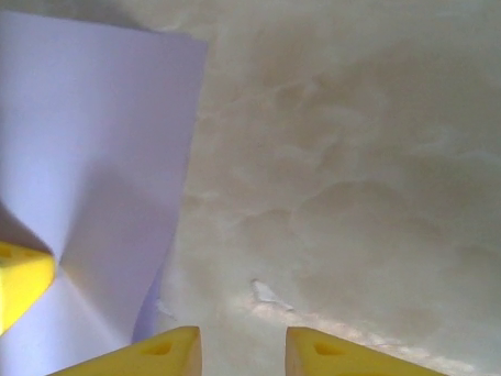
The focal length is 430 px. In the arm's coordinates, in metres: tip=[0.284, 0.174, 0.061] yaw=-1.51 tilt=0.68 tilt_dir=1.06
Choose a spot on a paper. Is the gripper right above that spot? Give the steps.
Paper: pixel (96, 103)
Going straight down, the gripper lands at: (336, 282)
Offset right in the picture ~ -0.109 m
Offset up in the picture ~ 0.061 m
Picture right, in the arm's axes = (cos(yaw), sin(yaw)) = (cos(-1.51), sin(-1.51)) = (0.061, -0.998)
Picture up, in the arm's axes = (-sin(yaw), cos(yaw)) = (0.998, 0.061)
Move = offset right * picture right + offset up * picture up = -0.109 * (0.061, -0.998) + 0.061 * (0.998, 0.061) = (0.054, 0.113) m
New position = tip + move = (0.284, 0.174) + (0.054, 0.113) = (0.338, 0.287) m
Length of the move = sqrt(0.054**2 + 0.113**2) = 0.125 m
Lined up (within 0.02 m)? 0.125 >= 0.02, so no
